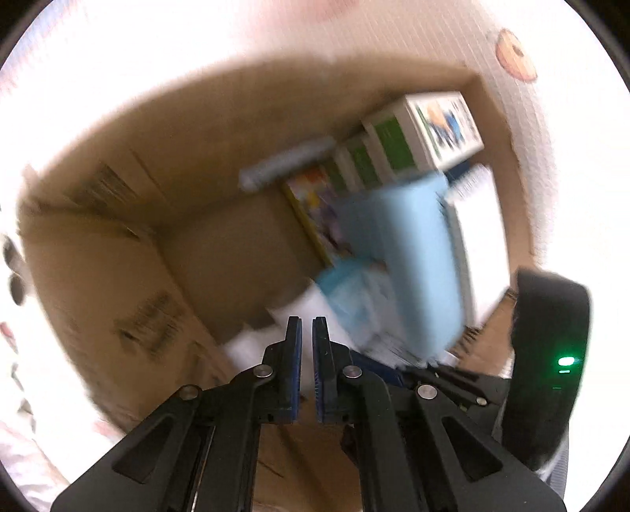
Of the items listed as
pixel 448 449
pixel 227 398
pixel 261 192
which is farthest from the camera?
pixel 261 192

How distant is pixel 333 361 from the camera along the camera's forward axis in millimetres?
83

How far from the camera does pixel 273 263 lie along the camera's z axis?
0.272 metres

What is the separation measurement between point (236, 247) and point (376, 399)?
0.234 meters

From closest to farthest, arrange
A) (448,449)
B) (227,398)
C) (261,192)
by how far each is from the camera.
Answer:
(448,449) < (227,398) < (261,192)

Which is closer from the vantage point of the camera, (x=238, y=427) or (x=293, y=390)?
(x=238, y=427)

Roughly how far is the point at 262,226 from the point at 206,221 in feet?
0.218

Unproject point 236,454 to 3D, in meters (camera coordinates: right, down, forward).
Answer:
(-0.018, 0.046, 0.042)

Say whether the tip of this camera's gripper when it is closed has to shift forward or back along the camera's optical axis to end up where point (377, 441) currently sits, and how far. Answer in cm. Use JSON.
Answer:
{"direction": "back", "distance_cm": 8.5}

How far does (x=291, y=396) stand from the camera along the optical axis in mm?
70

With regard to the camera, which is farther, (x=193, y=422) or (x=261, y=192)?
(x=261, y=192)

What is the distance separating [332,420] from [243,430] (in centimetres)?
2.8

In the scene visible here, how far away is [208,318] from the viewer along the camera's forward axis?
256 millimetres

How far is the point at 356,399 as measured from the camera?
6.7 centimetres

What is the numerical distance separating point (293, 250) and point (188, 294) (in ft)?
0.437

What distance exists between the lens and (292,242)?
0.276 m

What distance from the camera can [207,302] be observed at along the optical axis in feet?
0.841

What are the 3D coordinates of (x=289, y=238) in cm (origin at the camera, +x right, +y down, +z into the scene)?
(-2.6, -2.7, 27.5)

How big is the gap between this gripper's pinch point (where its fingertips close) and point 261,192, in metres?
0.188

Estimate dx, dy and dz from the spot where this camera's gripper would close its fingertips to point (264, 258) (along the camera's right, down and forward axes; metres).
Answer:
(-0.054, -0.040, 0.140)

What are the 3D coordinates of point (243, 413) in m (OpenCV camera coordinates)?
(-0.019, 0.042, 0.056)

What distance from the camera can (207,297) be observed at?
256mm

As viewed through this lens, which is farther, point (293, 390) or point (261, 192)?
point (261, 192)

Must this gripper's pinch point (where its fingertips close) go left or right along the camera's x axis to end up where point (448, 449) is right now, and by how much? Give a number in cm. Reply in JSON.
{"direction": "right", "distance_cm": 3.5}

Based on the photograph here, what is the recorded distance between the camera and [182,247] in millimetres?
249

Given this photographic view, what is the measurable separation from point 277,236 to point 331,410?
0.227 meters

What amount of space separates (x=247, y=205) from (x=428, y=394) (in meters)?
0.253
